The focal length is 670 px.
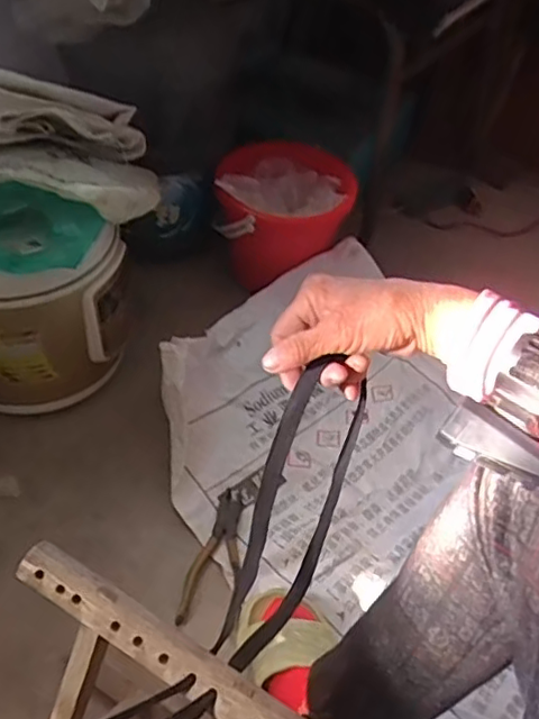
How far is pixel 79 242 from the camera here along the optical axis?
747mm

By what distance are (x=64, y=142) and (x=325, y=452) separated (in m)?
0.53

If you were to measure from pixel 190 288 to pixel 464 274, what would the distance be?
600 millimetres

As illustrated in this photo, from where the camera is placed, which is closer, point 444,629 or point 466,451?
point 466,451

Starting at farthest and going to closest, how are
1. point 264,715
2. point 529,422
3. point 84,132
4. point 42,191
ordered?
point 84,132
point 42,191
point 264,715
point 529,422

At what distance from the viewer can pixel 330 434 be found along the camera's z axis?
94.4cm

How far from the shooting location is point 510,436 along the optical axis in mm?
417

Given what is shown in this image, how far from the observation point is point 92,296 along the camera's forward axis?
819mm

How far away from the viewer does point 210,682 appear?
0.47 meters

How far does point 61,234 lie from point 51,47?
0.39m

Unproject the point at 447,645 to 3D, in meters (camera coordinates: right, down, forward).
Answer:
(0.134, 0.215, 0.494)

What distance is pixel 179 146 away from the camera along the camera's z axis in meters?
1.06

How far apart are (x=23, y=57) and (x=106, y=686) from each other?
84.3 cm

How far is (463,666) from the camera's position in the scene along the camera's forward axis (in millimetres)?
497

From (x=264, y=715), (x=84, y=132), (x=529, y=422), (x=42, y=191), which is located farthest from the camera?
(x=84, y=132)

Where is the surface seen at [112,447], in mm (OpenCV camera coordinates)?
(-212, 120, 897)

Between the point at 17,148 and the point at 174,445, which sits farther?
the point at 174,445

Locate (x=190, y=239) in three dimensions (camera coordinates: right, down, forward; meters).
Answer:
(-0.133, -0.199, 1.130)

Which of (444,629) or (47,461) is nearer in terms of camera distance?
(444,629)

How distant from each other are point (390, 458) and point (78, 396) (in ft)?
1.47

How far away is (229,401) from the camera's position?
95.7cm

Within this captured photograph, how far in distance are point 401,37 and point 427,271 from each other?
0.56m

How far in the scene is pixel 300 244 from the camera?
105.0 cm
